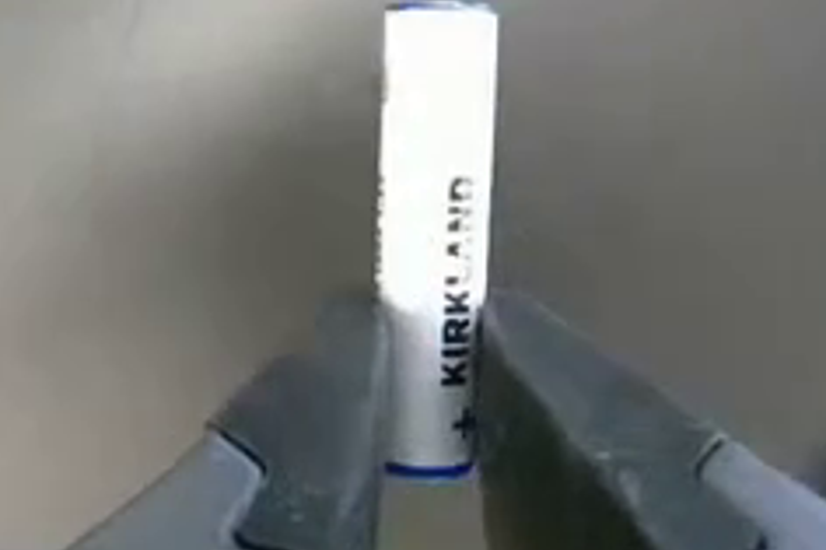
Q: How far does the white battery lie from the point of view of this shot? Tell me briefly.
A: The white battery is at a depth of 0.098 m.
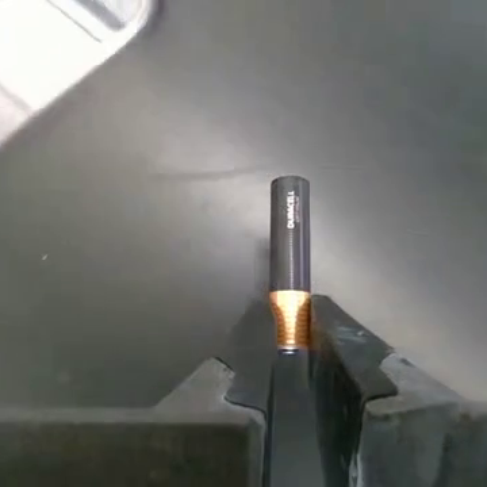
Q: How far does the dark battery lie from the point of view of this shot? Tell me briefly.
A: The dark battery is at a depth of 0.098 m.
